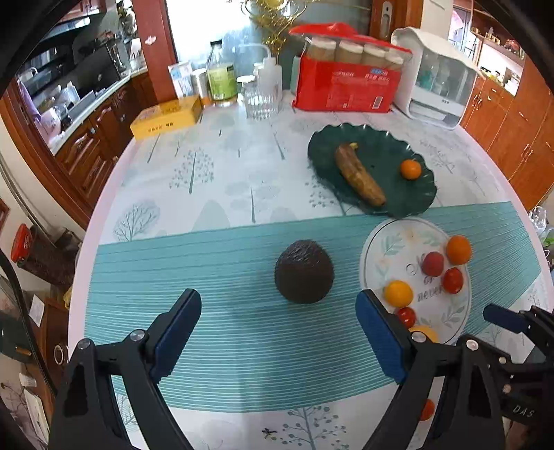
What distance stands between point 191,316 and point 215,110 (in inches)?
21.94

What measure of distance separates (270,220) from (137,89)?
2.080 metres

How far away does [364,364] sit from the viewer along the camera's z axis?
0.617 ft

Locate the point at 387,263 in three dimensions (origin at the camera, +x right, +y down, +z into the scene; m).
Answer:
(0.147, 0.038, 0.251)

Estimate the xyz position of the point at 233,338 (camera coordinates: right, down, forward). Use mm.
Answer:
(-46, 113, 209)

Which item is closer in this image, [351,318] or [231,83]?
[351,318]

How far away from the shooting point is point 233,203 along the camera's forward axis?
12.10 inches

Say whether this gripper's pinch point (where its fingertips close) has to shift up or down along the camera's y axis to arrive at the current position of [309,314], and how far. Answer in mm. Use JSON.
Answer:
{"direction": "down", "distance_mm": 54}

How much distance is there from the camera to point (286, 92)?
54.1 cm

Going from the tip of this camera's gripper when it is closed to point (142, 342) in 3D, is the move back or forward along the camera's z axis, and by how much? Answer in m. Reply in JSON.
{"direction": "back", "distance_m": 0.067}

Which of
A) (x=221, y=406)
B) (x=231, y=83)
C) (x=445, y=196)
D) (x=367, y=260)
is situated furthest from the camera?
(x=231, y=83)

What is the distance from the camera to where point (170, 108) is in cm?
42.5

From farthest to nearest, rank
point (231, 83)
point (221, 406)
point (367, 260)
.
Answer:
point (231, 83)
point (367, 260)
point (221, 406)

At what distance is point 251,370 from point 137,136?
57.8 centimetres

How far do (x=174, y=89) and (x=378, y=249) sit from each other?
0.657 m

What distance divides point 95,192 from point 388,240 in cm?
153.5

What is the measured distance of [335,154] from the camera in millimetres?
328

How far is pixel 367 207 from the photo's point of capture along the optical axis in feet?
0.889

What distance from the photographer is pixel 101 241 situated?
279 mm

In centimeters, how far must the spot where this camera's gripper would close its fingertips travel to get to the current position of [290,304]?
10.9

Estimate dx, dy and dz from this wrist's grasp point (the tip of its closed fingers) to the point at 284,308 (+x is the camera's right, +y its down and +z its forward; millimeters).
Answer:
(10, 47, 96)

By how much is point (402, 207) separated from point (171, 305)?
350 mm

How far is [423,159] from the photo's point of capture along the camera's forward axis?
1.082 feet

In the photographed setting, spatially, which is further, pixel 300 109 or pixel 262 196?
pixel 300 109

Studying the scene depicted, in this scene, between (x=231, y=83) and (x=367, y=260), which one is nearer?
(x=367, y=260)

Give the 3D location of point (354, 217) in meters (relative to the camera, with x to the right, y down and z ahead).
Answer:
(0.112, -0.024, 0.290)

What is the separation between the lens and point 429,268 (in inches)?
8.76
